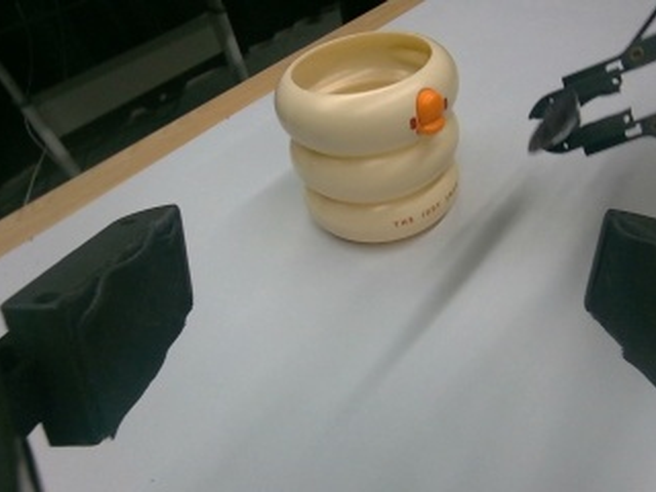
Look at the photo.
> i need the depth for the surface at (292,218)
(Unit: cm)
The camera is 31.7 centimetres from the surface at (292,218).
> Give me the depth of the surface at (632,72). (Unit: cm)
Approximately 36.2 centimetres.
> Which has the larger distance to the camera, the surface at (636,388) or the surface at (443,206)?
The surface at (443,206) lies farther out.
> How far from the camera would you say the surface at (66,427) is in cm?
The surface at (66,427) sits about 6.8 centimetres away.
> Of the surface at (7,80) and the surface at (370,35), which is a longer way from the camera?
I think the surface at (7,80).
> Estimate the true distance between the surface at (443,206) and the surface at (7,80). (Unit: cm)
About 158.1 centimetres.
> Let me check the distance from the surface at (636,388) to the surface at (370,35). (Unit: cm)
The distance is about 23.5 centimetres.
> What is the distance between the surface at (292,218) and the surface at (632,72), measured point to point in cm?
approx 31.7 centimetres
